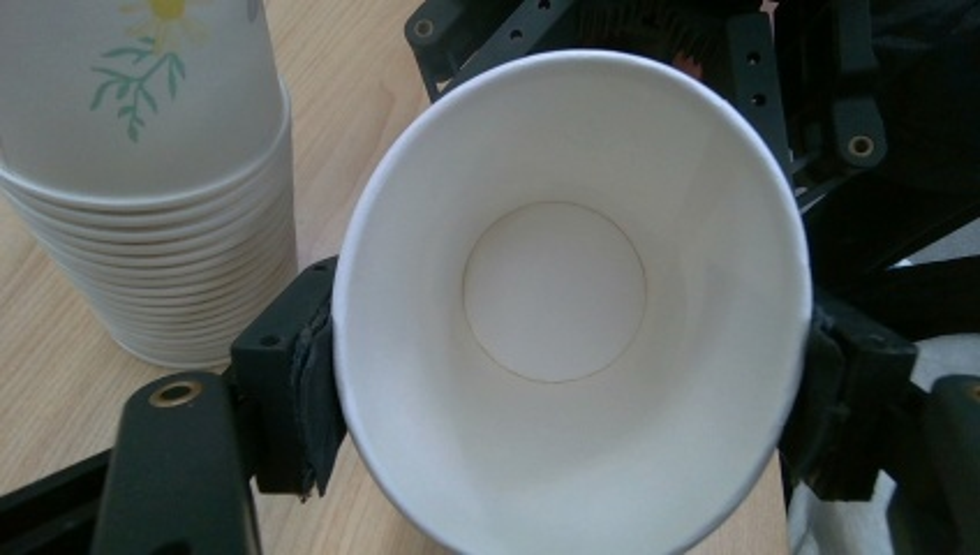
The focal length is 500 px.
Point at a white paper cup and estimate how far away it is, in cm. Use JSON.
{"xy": [574, 287], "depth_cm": 13.4}
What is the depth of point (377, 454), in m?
0.077
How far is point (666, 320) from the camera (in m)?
0.113
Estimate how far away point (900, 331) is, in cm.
31.3
